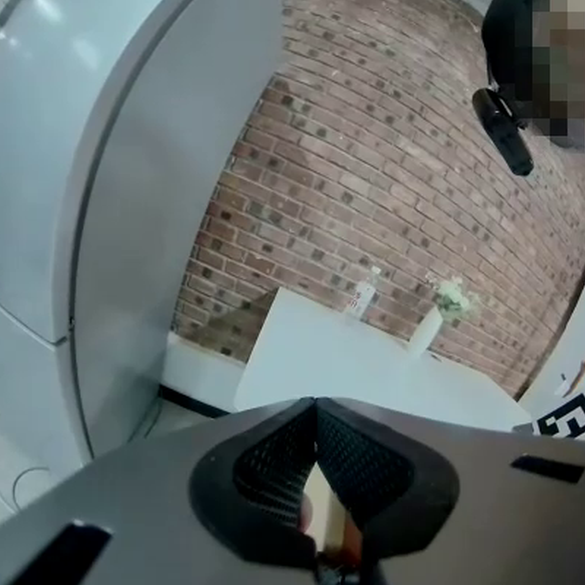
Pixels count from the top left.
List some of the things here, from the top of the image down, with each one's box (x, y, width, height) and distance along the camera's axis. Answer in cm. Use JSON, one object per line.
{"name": "white bottle", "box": [344, 266, 36, 54], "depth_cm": 72.3}
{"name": "white flower vase", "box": [407, 306, 36, 52], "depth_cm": 76.5}

